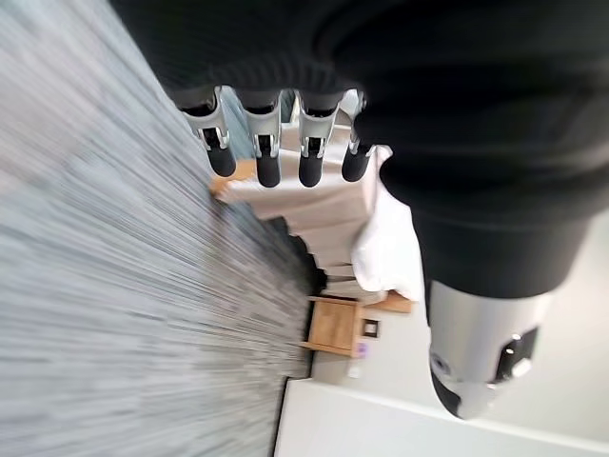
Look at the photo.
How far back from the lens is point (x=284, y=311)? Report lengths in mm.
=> About 1512 millimeters from the camera.
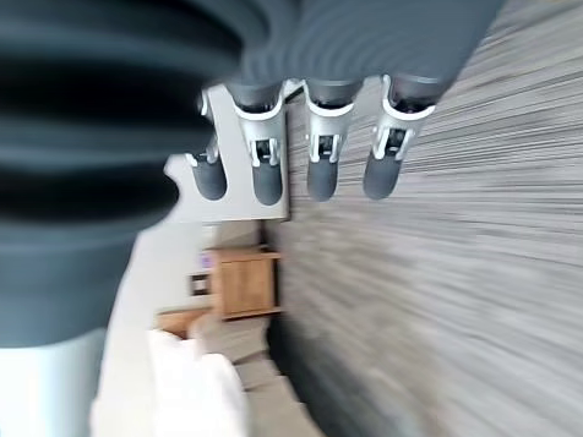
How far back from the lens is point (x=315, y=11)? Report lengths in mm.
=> About 70 millimeters from the camera.
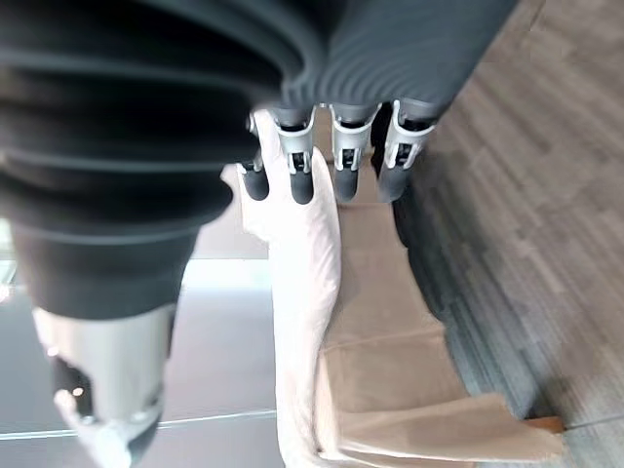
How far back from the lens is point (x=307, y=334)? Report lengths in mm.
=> About 745 millimeters from the camera.
